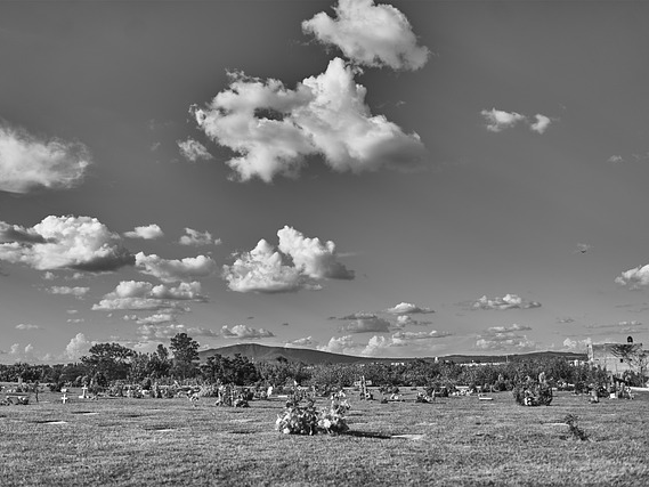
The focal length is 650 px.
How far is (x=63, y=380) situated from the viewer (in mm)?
64789

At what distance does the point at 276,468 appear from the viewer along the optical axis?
11.8 metres

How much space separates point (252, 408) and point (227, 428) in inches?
445

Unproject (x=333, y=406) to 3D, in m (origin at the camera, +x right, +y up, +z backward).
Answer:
(0.27, -4.81, -19.18)

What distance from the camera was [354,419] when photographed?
23.3 metres

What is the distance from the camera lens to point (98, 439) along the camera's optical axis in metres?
16.0

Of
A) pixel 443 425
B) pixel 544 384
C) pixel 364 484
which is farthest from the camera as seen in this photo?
pixel 544 384

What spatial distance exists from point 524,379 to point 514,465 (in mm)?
49042

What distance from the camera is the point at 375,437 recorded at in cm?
1698

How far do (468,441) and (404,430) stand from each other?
331cm

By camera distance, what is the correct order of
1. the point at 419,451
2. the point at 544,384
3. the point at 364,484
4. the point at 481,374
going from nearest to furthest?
the point at 364,484 < the point at 419,451 < the point at 544,384 < the point at 481,374

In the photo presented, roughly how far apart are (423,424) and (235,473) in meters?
11.3

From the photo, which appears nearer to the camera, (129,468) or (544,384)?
(129,468)

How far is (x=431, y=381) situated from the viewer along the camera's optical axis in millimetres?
57417

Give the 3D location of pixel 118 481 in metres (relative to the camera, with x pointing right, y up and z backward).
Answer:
(-3.38, -3.91, -10.59)

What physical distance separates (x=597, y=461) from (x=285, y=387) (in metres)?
43.7

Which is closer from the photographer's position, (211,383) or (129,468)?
(129,468)

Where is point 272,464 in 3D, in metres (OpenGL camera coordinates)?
(-0.98, -4.13, -12.11)

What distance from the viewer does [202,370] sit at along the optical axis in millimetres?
73853

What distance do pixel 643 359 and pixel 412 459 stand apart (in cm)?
7013

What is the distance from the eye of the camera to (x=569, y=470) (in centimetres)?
1216

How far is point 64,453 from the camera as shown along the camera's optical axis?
1355 centimetres

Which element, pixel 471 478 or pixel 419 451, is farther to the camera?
pixel 419 451
